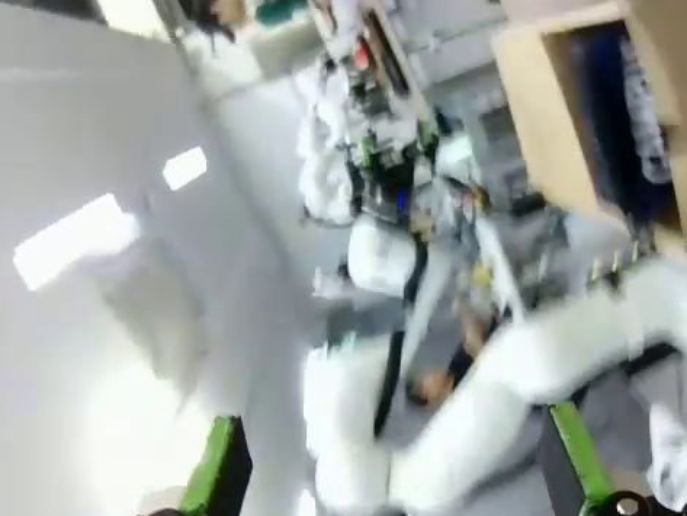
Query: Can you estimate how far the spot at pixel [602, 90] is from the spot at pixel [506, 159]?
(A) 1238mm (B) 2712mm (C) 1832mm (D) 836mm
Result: C
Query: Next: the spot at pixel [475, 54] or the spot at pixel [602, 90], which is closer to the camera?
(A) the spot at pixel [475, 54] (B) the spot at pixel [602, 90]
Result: B
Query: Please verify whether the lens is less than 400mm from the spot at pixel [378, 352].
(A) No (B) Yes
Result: A
